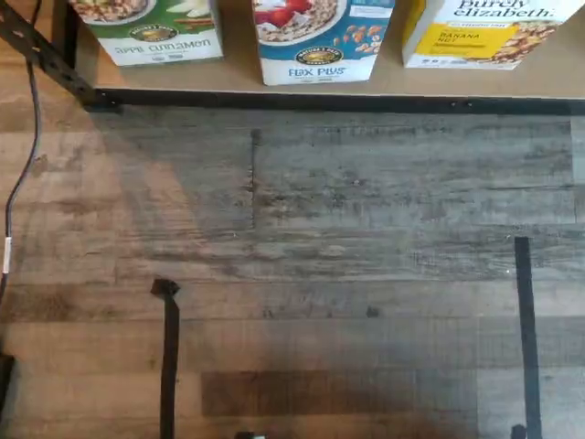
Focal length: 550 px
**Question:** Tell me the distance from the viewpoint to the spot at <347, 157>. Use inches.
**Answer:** The camera is 28.7 in from the spot at <347, 157>.

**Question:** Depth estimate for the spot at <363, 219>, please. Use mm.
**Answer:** I'd estimate 722 mm.

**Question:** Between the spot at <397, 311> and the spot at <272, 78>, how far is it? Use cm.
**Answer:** roughly 33.1 cm

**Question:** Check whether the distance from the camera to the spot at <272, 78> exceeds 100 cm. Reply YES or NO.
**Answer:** NO

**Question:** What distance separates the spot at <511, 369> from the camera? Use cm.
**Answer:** The camera is 71.0 cm from the spot at <511, 369>.

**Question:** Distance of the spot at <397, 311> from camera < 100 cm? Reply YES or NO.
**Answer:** YES

